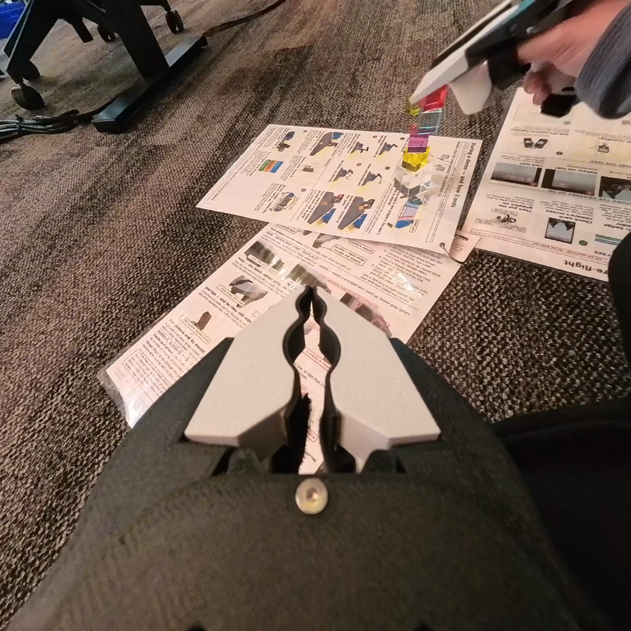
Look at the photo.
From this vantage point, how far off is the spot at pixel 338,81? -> Roughly 652 mm.
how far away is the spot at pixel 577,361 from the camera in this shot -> Roughly 262 mm.
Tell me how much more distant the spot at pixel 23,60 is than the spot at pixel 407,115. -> Roughly 322 mm.
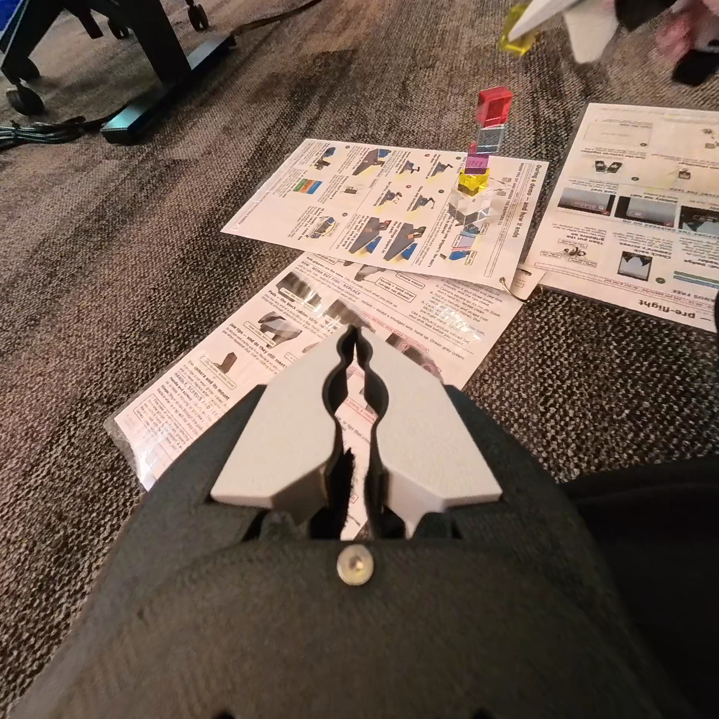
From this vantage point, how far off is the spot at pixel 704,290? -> Roughly 313 mm.
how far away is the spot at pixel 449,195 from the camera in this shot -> Roughly 447 mm.
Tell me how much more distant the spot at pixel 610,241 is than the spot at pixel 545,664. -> Roughly 321 mm.
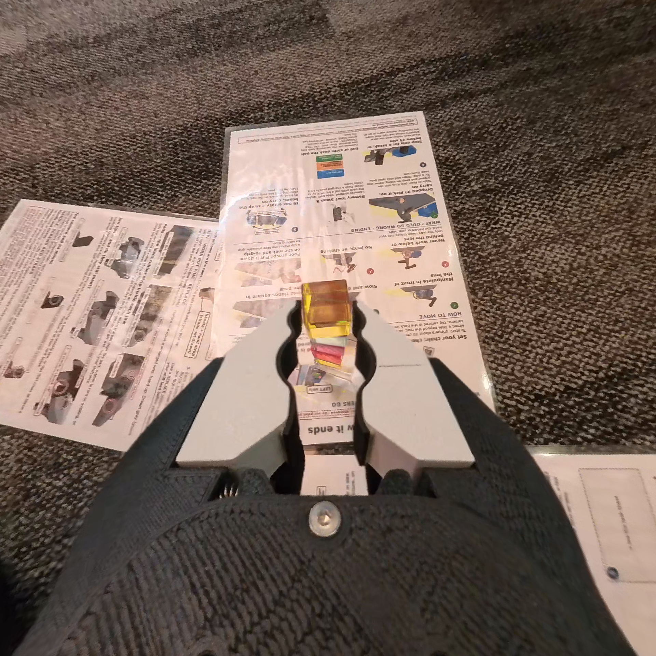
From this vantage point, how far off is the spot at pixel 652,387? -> Roughly 270 mm.
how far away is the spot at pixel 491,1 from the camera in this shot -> Roughly 462 mm.
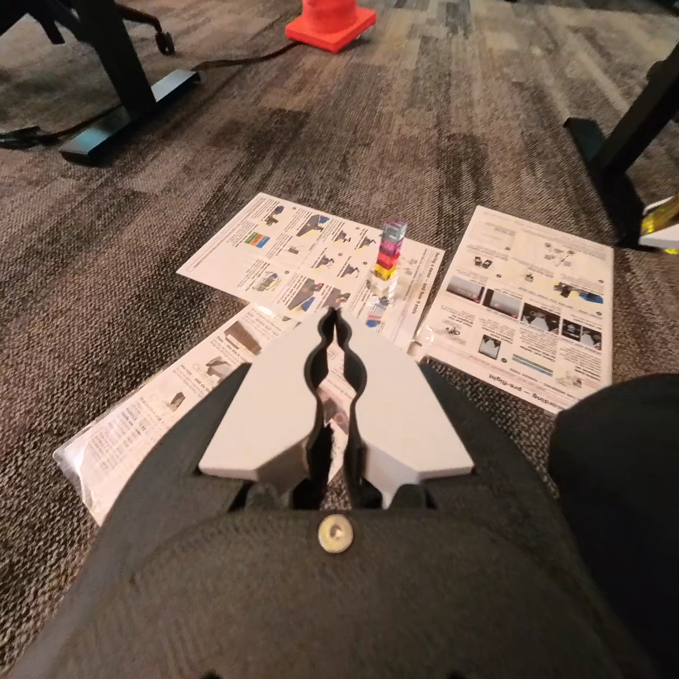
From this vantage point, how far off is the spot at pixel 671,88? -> Roughly 558 mm.
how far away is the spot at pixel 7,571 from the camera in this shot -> Roughly 295 mm.
